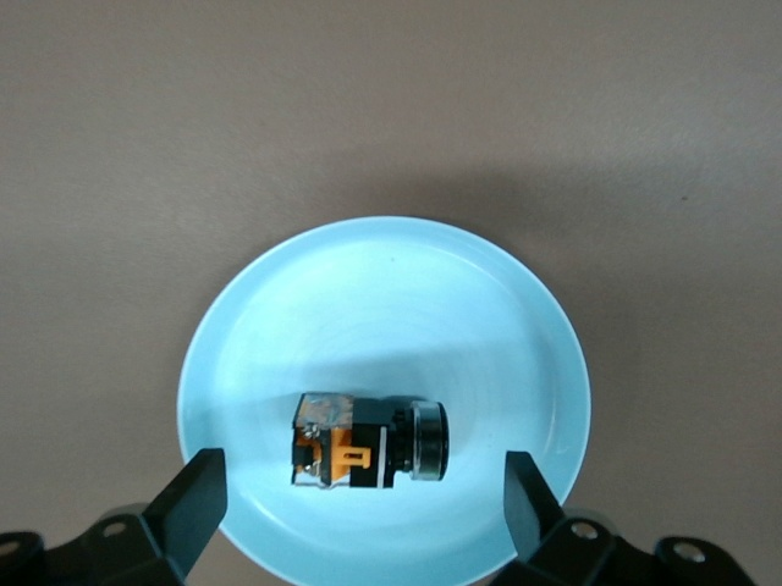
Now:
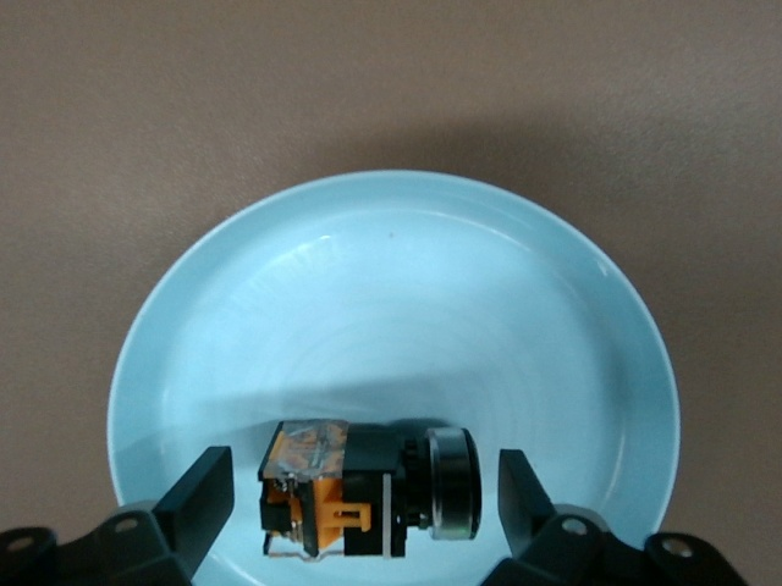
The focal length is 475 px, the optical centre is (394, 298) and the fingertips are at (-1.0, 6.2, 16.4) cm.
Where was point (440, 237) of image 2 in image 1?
[427, 263]
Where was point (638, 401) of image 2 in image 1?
[564, 388]
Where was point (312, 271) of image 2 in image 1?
[334, 283]
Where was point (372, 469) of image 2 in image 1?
[373, 423]
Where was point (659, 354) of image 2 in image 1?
[577, 355]
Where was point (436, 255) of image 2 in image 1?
[424, 276]
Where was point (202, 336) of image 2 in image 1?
[249, 328]
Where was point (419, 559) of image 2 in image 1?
[403, 491]
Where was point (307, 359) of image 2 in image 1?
[326, 347]
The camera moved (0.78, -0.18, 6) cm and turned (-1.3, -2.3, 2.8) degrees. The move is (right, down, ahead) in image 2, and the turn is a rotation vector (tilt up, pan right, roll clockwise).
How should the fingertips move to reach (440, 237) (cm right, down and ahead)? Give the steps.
Same point in image 1: (427, 263)
Lens distortion: small
Without the rotation = (427, 263) rotated by (1.3, 2.3, -2.8) degrees = (444, 250)
Disparity in y = 250 - 237 = 13 px
Pixels from centre = 250 - 298 = -48 px
Depth = (focal length * move down - pixels from centre * move ahead) / disparity = (475 * (-0.18) - (-48) * 6) / 13 = (-85.5 - (-288)) / 13 = 202.5 / 13 = 15.6 cm
Right of the camera = (x - centre x) * depth / focal length = (440 - 394) * 15.6 / 475 = 1.5 cm
Down from the camera = (y - centre y) * depth / focal length = (237 - 298) * 15.6 / 475 = -2.0 cm
Offset = (right, down, depth) - fingertips = (1.5, -2.0, 15.6) - (-1.0, 6.2, 16.4) = (2.5, -8.2, -0.8) cm
Is that point where the fingertips would close? no
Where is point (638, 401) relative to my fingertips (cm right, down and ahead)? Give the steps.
Same point in image 1: (564, 388)
Lens distortion: small
Without the rotation = (564, 388) rotated by (1.3, 2.3, -2.8) degrees = (589, 369)
Disparity in x = 589 - 638 = -49 px
Pixels from centre = 589 - 394 = 195 px
Depth = (focal length * move right - pixels from centre * move ahead) / disparity = (475 * 0.78 - 195 * 6) / (-49) = (370.5 - 1170) / (-49) = -799.5 / (-49) = 16.3 cm
Right of the camera = (x - centre x) * depth / focal length = (638 - 394) * 16.3 / 475 = 8.4 cm
Down from the camera = (y - centre y) * depth / focal length = (401 - 298) * 16.3 / 475 = 3.5 cm
Offset = (right, down, depth) - fingertips = (8.4, 3.5, 16.3) - (-1.0, 6.2, 16.4) = (9.4, -2.7, -0.1) cm
Is that point where the fingertips would close? no
